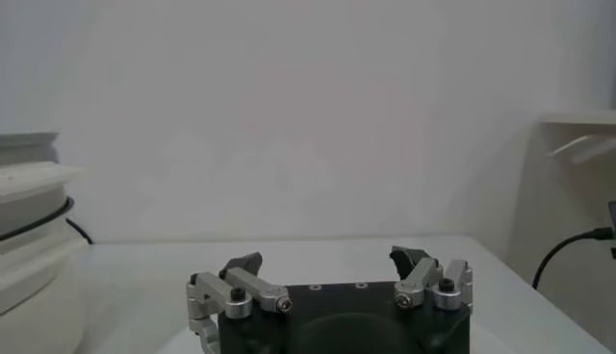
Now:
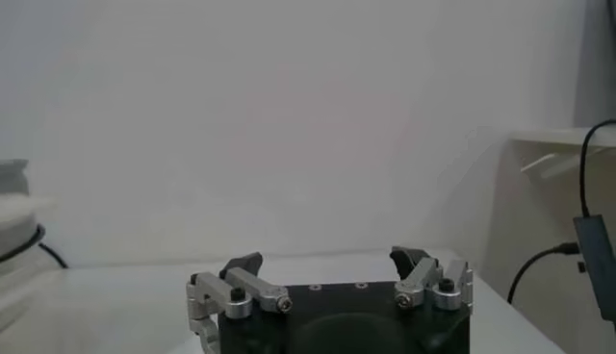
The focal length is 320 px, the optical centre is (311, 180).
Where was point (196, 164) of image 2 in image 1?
[216, 144]
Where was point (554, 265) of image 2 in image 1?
[584, 250]
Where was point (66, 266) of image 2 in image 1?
[92, 242]
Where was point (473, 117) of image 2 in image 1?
[500, 98]
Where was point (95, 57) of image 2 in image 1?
[117, 35]
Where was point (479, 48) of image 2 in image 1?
[510, 23]
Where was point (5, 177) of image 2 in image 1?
[35, 147]
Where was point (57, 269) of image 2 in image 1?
[83, 245]
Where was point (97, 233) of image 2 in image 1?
[120, 210]
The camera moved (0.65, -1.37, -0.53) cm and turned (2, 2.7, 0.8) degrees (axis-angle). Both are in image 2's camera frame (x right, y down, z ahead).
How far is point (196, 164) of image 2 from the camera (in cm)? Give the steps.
Match in image 1: (216, 144)
Lens distortion: small
Corrected for the turn = (216, 144) rotated by (-2, -2.7, -0.8) degrees = (199, 156)
Parallax in y = 156 - 164 = -8 px, too small to triangulate
Depth: about 54.9 cm
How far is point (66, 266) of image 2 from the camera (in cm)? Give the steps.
Match in image 1: (92, 242)
Lens distortion: small
Corrected for the turn = (92, 242) rotated by (-2, -2.7, -0.8) degrees = (68, 259)
Parallax in y = 259 - 266 = -7 px, too small to triangulate
Depth: about 58.4 cm
